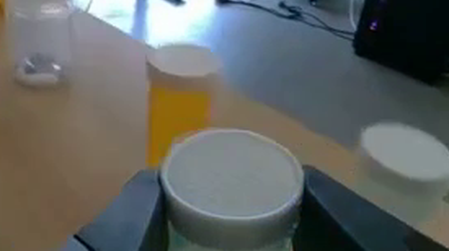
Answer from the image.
Ranking the objects by how close they appear to the image's bottom edge, closest first, does the white cap located at (231, 173) rank above the orange vial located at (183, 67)?
Yes
Discarding the one that sits higher in the picture, which of the orange vial or the white cap located at (231, 173) is kept?
The white cap
Of the orange vial and the white cap located at (231, 173), is the orange vial the one that isn't nearer the camera?
Yes
Towing the white cap located at (231, 173) and the orange vial away from the lens together, is the white cap located at (231, 173) the trailing one?
Yes
